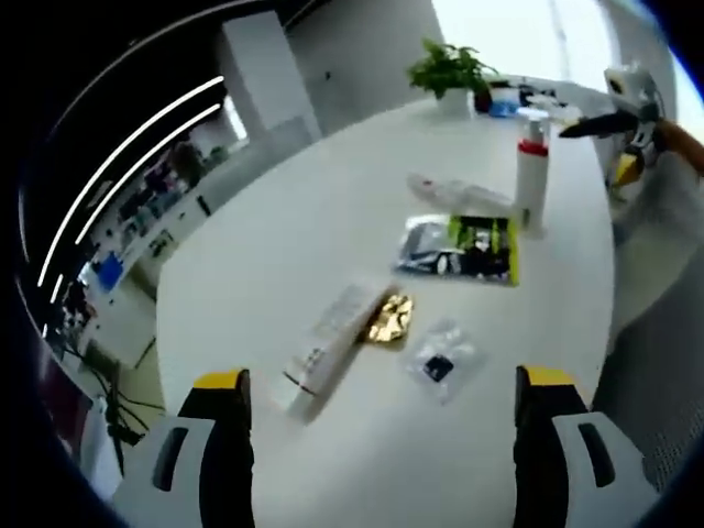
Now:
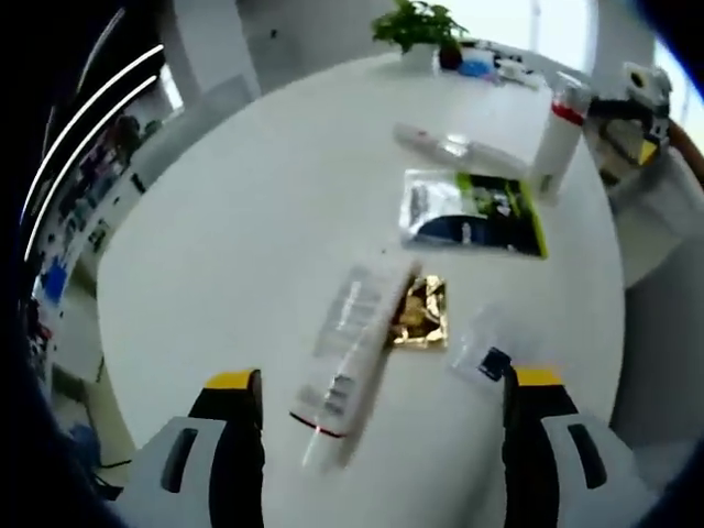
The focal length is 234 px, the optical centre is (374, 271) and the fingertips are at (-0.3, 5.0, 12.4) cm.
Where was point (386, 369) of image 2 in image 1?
[357, 357]
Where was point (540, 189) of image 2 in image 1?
[523, 224]
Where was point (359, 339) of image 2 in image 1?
[339, 331]
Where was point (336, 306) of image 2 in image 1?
[330, 309]
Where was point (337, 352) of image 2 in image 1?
[322, 337]
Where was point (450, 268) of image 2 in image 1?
[423, 291]
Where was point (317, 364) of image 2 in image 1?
[308, 343]
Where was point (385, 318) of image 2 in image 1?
[359, 319]
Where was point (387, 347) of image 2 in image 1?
[360, 341]
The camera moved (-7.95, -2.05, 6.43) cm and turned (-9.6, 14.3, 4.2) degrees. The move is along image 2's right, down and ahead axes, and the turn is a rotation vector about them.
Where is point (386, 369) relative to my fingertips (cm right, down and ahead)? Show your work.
Same point in image 1: (357, 357)
Lens distortion: small
Without the rotation = (357, 357) rotated by (9.6, -14.3, -4.2) degrees = (303, 321)
Shift in x = 303 - 386 = -83 px
Pixels from centre = 303 - 374 = -71 px
Depth = (focal length * move right - pixels from centre * move ahead) / shift = (234 * (-7.95) - (-71) * 6.43) / (-83) = (-1860.3 - (-456.53)) / (-83) = -1403.77 / (-83) = 16.9 cm
Right of the camera ~ 0.9 cm
Down from the camera ~ 7.6 cm
Offset = (right, down, depth) - fingertips = (0.9, 7.6, 16.9) - (-0.3, 5.0, 12.4) = (1.2, 2.6, 4.5) cm
Would the fingertips close on that exact spot? no
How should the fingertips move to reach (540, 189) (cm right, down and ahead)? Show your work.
Same point in image 1: (523, 224)
Lens distortion: too large to triangulate
Depth by eye ~ 21.5 cm
Right of the camera ~ 19.8 cm
Down from the camera ~ -9.7 cm
Offset = (right, down, depth) - fingertips = (19.8, -9.7, 21.5) - (-0.3, 5.0, 12.4) = (20.1, -14.7, 9.1) cm
Would the fingertips close on that exact spot? no
